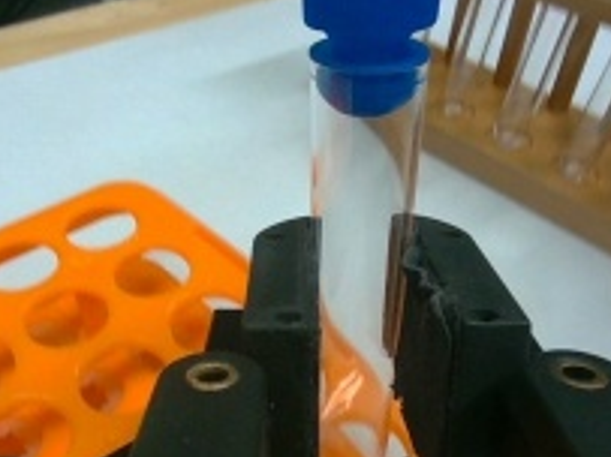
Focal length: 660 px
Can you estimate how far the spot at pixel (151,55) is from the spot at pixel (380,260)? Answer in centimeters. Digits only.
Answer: 30.4
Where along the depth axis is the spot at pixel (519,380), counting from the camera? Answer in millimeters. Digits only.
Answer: 74
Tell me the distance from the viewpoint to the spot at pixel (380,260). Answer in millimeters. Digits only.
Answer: 80
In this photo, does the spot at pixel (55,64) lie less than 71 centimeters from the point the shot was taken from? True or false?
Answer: True
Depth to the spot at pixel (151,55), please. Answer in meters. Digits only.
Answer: 0.353
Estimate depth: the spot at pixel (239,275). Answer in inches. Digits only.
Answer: 6.1
